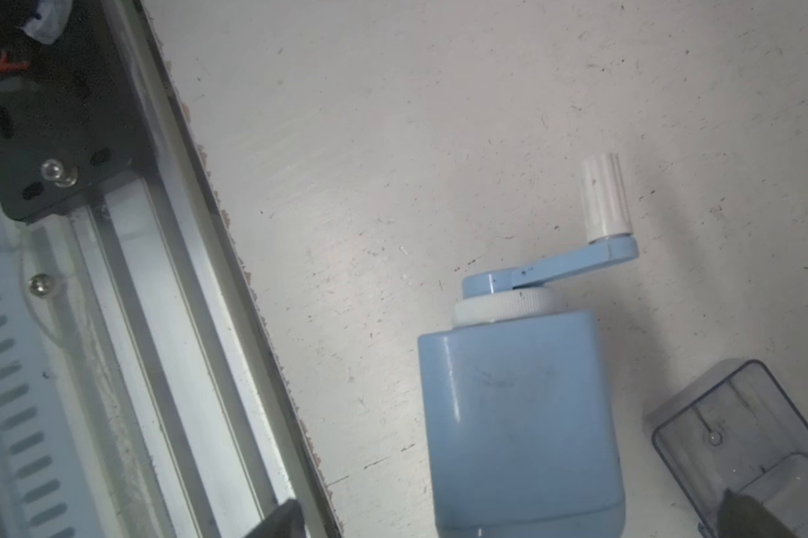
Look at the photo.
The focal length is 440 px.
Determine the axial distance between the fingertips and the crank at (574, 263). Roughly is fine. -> 0.06 metres
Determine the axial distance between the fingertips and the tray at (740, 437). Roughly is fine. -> 0.08 metres
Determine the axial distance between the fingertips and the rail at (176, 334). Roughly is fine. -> 0.11 metres
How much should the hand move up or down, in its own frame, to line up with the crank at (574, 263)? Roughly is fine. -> 0.03 metres up
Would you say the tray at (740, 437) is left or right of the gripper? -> Right
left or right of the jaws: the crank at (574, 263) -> Right
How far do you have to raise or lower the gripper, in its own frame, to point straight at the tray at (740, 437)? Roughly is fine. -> 0.06 metres down
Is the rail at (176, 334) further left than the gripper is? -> Yep
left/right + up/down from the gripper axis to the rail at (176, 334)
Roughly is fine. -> 0.14 metres left and 0.03 metres down
